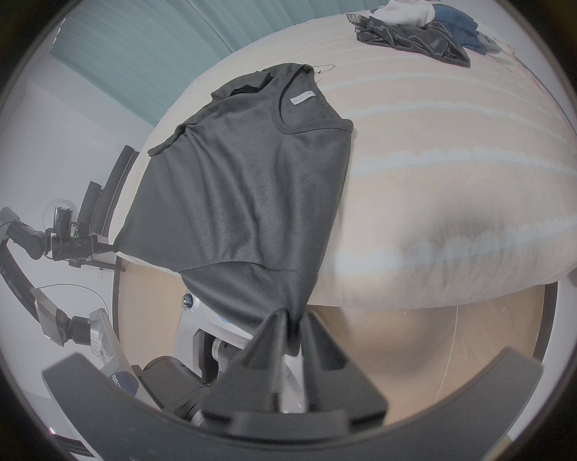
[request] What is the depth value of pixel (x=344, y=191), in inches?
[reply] 4.5
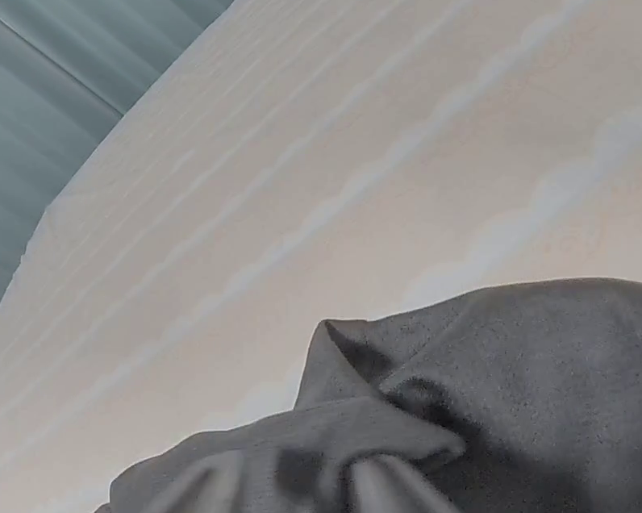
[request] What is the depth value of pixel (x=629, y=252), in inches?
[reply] 4.2
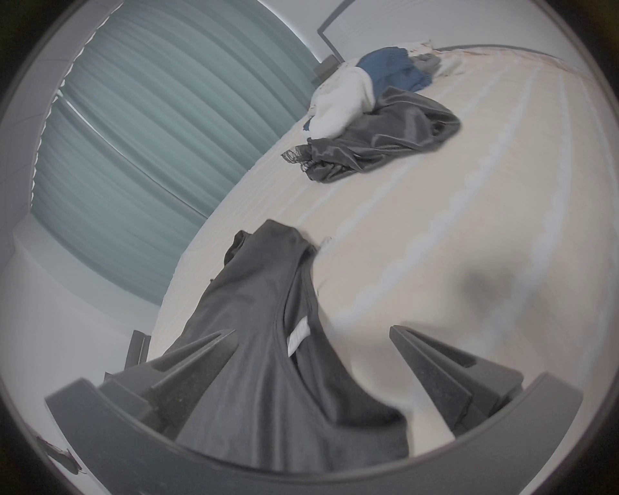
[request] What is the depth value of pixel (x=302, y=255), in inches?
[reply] 7.2
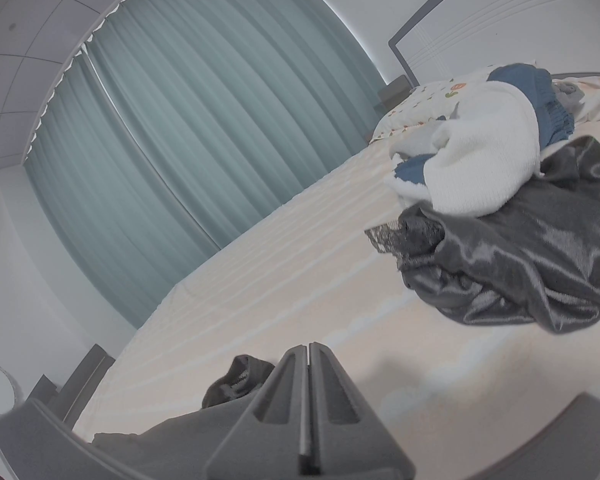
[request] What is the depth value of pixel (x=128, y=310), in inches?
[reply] 68.1
